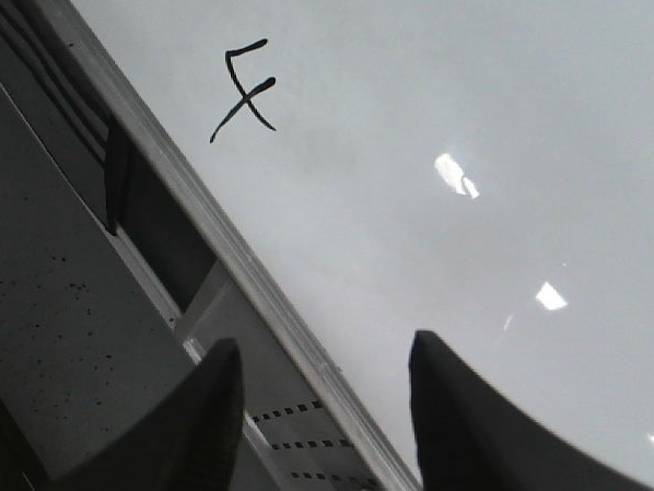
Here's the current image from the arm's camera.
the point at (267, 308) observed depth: 0.30 metres
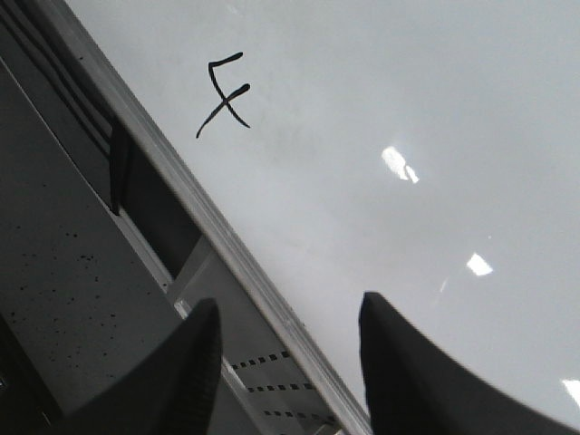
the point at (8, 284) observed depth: 0.96 metres
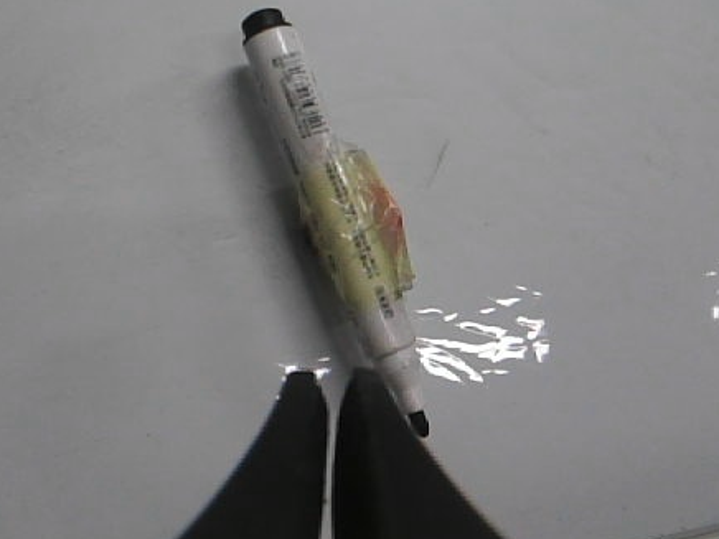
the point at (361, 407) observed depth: 0.10 metres
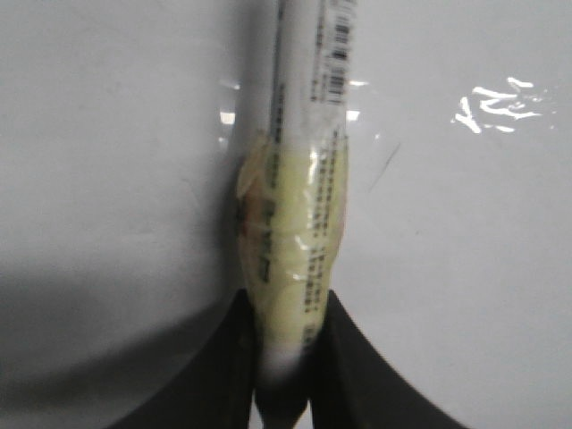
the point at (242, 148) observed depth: 0.12 metres
